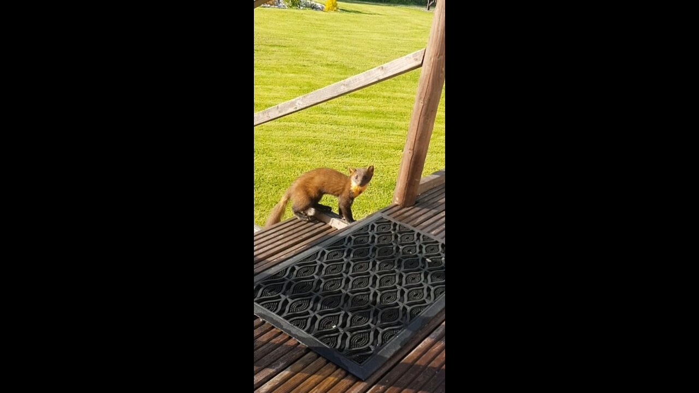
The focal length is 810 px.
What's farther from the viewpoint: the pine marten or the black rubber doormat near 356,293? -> the pine marten
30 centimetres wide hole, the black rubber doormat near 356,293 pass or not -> no
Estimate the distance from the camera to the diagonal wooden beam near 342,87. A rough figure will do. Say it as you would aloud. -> three hundred eight centimetres
